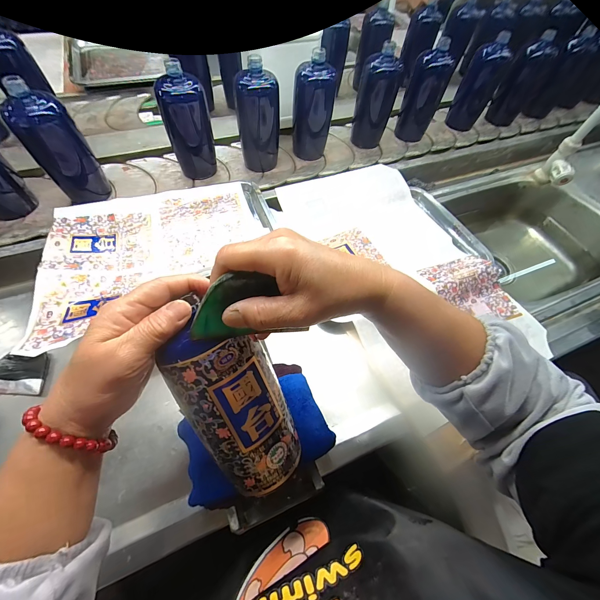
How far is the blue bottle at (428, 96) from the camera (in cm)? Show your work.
Endpoints: (447, 36), (403, 141)
True size ≈ 27.1 cm
Size in the image = √((447 - 403)² + (141 - 36)²) = 114 px
Focal length ≈ 280 px
Distance = focal length × true size / size in the image = 280 × 27.1 / 114 = 66.6 cm
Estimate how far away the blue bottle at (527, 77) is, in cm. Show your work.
Endpoints: (553, 29), (497, 126)
True size ≈ 30.1 cm
Size in the image = √((553 - 497)² + (126 - 29)²) = 112 px
Distance = focal length × true size / size in the image = 280 × 30.1 / 112 = 75.2 cm
